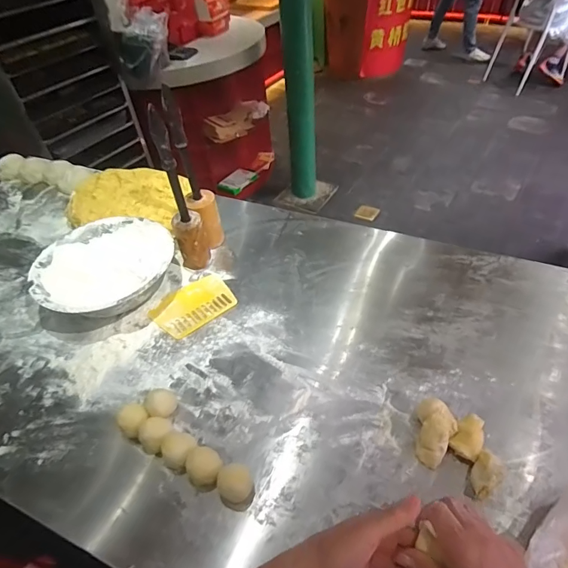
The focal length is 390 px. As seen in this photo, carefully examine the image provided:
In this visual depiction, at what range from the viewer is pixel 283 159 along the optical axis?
284.2 centimetres

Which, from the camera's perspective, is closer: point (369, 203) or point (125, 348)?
point (125, 348)

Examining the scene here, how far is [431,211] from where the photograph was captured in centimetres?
227.0

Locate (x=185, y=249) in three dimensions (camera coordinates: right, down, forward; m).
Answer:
(-0.204, -0.069, 0.831)

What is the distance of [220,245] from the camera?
93.6 cm

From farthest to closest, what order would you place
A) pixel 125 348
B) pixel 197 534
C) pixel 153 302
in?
pixel 153 302 > pixel 125 348 > pixel 197 534

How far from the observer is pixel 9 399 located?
684 mm

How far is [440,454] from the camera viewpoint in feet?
1.780

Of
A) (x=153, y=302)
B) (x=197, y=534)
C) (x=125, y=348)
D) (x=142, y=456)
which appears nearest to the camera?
(x=197, y=534)

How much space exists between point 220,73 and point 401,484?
208.9 centimetres

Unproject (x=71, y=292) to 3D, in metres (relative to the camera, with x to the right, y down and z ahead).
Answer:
(-0.436, 0.019, 0.818)

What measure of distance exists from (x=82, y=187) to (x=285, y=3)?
4.530 feet

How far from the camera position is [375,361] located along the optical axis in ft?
2.235

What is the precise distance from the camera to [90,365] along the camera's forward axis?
2.334 ft

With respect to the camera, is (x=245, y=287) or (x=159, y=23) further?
(x=159, y=23)

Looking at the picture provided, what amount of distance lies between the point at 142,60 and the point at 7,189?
86.9 centimetres

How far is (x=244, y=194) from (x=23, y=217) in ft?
4.715

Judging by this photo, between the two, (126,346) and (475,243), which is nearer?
(126,346)

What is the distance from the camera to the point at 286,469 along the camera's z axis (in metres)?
0.558

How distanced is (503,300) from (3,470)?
91.7 cm

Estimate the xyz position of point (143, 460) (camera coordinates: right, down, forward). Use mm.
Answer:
(-213, 269, 586)

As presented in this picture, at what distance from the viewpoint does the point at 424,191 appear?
2418 mm

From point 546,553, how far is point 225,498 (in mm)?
383
